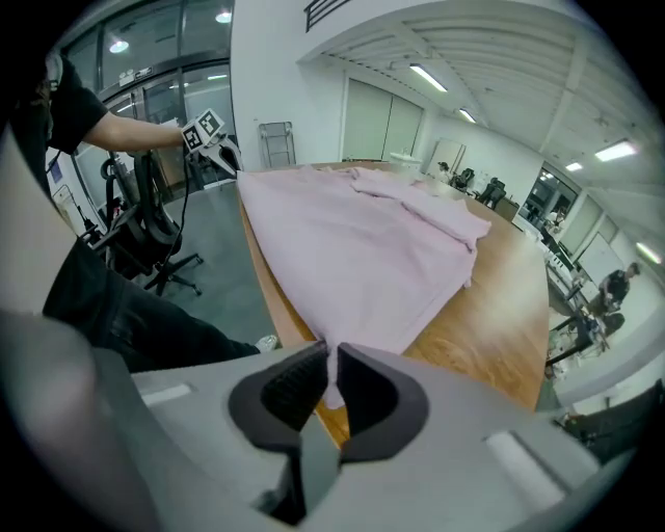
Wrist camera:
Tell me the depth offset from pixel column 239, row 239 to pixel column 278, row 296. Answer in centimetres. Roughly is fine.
-128
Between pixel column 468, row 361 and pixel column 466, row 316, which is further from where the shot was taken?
pixel column 466, row 316
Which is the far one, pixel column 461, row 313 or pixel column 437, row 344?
pixel column 461, row 313
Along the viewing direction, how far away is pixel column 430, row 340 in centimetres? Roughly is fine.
15
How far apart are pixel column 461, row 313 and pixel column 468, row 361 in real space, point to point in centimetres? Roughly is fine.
7
